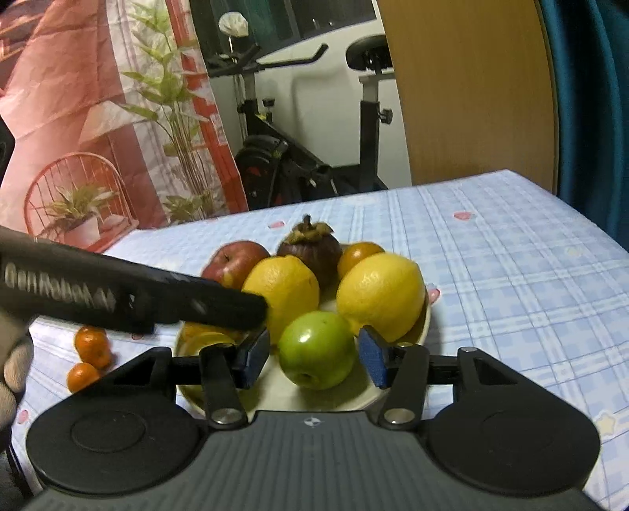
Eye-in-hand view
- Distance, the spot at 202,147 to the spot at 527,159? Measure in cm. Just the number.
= 110.7
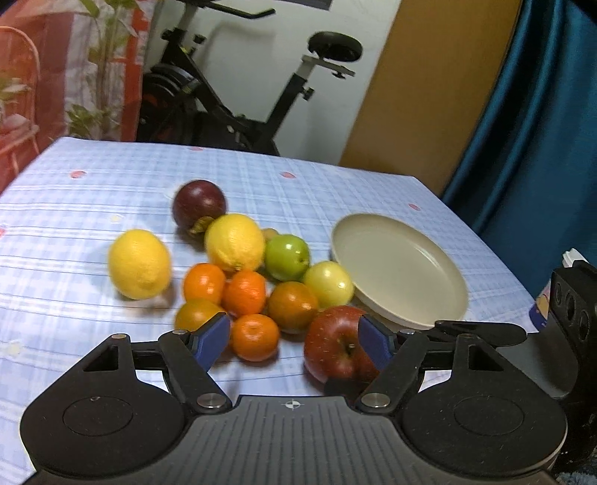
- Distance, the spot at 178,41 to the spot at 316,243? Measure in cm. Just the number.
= 110.1
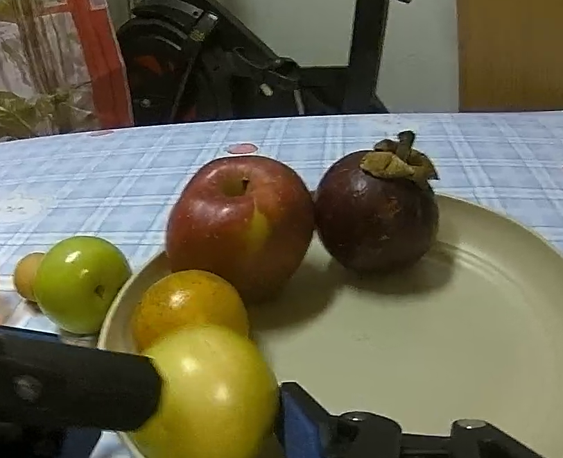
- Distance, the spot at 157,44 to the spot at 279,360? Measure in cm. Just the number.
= 115.7
